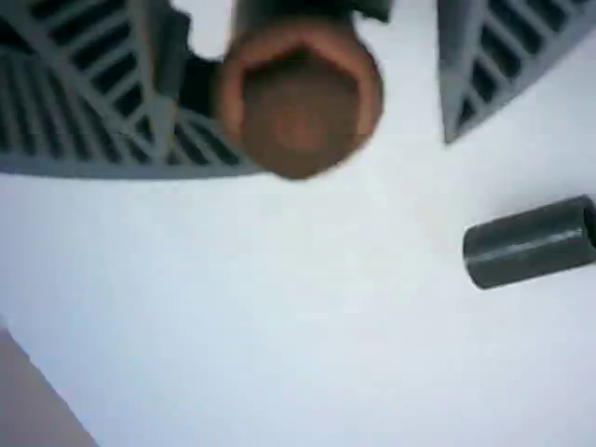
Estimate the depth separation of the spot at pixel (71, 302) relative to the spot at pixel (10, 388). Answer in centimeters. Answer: ~2.9 cm
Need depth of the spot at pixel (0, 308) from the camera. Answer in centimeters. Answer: ~18.8 cm
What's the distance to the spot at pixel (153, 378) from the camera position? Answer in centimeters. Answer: ~19.3 cm
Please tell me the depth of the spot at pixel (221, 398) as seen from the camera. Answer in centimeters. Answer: ~19.8 cm
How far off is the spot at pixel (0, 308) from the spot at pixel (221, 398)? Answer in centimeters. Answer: ~10.7 cm
